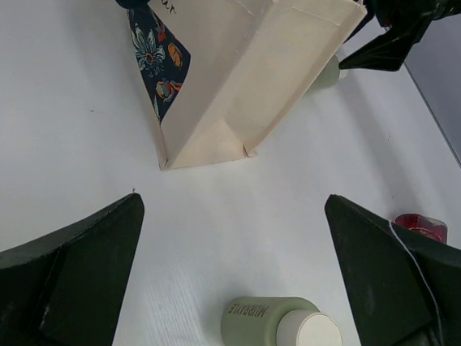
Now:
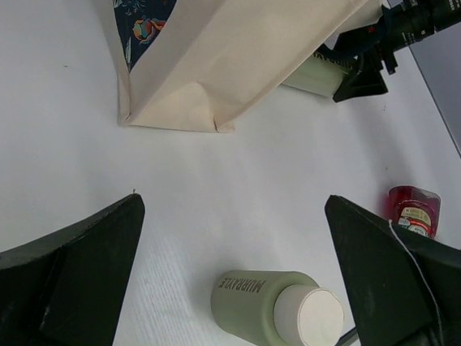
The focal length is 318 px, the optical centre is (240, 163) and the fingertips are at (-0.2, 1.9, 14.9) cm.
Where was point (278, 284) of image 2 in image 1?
[280, 309]
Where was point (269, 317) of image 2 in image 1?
[271, 341]
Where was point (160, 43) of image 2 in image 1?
[180, 101]
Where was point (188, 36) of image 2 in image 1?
[205, 95]
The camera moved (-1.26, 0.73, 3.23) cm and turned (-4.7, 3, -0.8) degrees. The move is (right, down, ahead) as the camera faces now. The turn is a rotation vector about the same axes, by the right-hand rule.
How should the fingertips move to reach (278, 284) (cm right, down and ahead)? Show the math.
Same point in image 1: (280, 309)
Lens distortion: small
Corrected for the turn = (280, 309) rotated by (4.7, -3, 0.8) degrees = (260, 278)
Parallax in x = 260 − 278 = -18 px
Pixels from centre = 260 − 240 = 20 px
Depth = (focal length × move right − pixels from centre × move ahead) ÷ parallax = (318 × (-1.26) − 20 × 3.23) ÷ (-18) = (-400.68 − 64.6) ÷ (-18) = -465.28 ÷ (-18) = 25.8 cm
Right of the camera = (x − centre x) × depth ÷ focal length = (278 − 240) × 25.8 ÷ 318 = 3.1 cm
Down from the camera = (y − centre y) × depth ÷ focal length = (284 − 163) × 25.8 ÷ 318 = 9.8 cm
Offset = (right, down, depth) − fingertips = (3.1, 9.8, 25.8) − (-0.2, 1.9, 14.9) = (3.3, 7.9, 10.9) cm
Between the fingers? no
